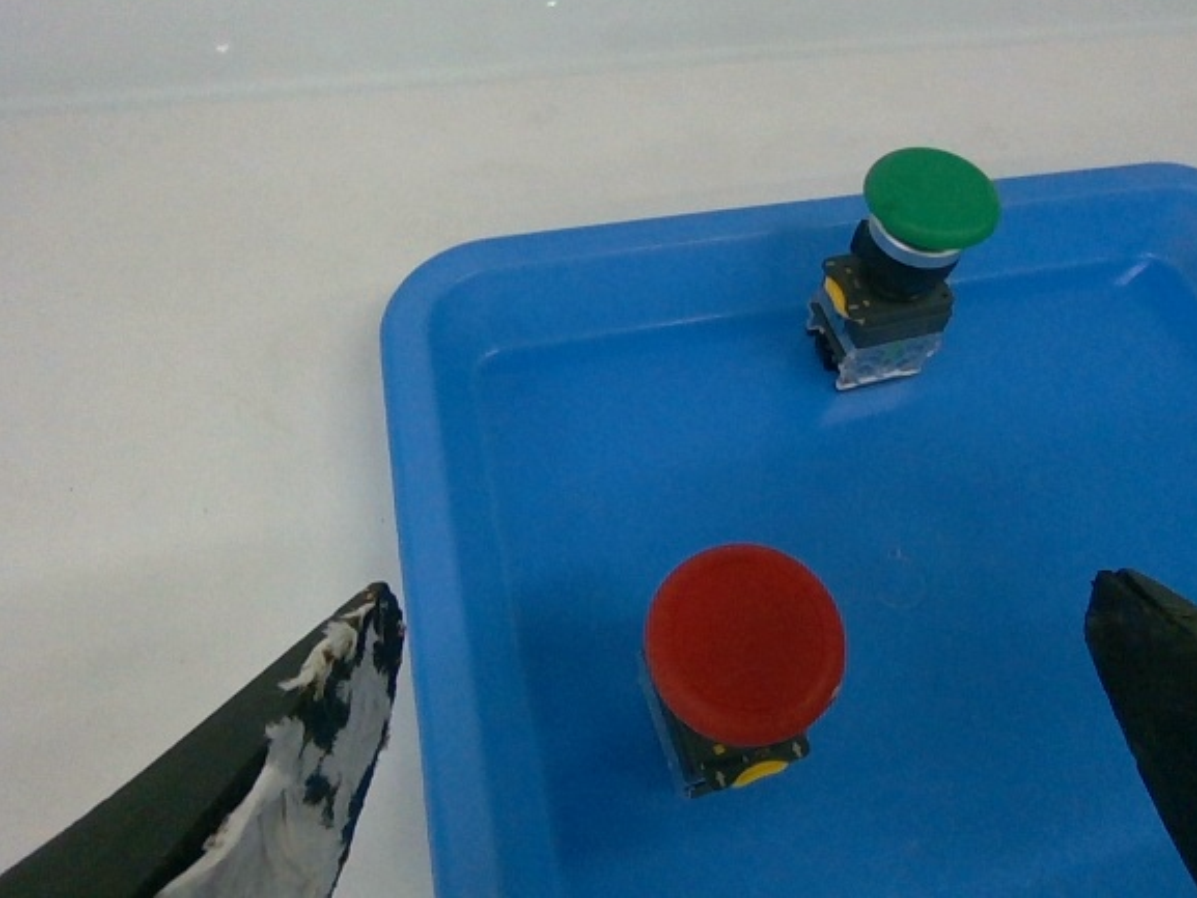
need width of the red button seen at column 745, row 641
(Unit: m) 0.037 m
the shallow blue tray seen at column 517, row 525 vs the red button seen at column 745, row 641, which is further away the shallow blue tray
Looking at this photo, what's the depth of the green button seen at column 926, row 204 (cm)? 22.8 cm
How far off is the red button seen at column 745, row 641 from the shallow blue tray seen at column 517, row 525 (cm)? 10.9 cm
